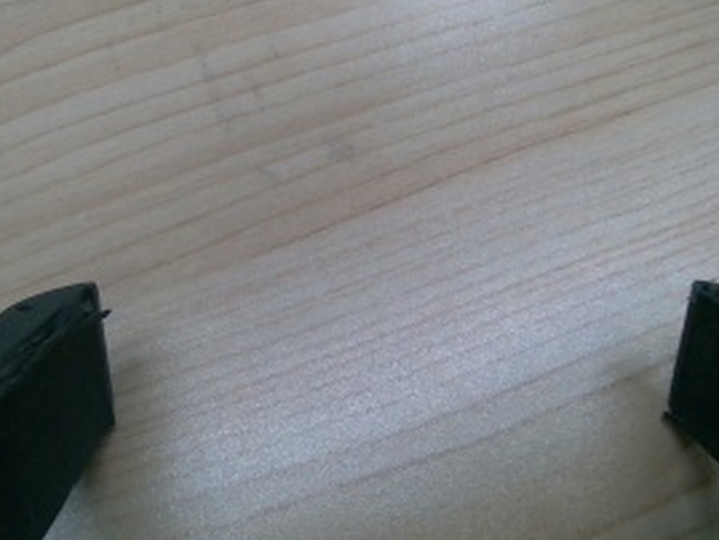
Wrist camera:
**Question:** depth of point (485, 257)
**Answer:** 111 mm

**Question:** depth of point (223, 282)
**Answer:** 107 mm

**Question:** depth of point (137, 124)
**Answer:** 123 mm

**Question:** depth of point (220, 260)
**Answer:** 109 mm

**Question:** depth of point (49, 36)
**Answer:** 133 mm

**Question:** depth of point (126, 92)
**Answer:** 126 mm

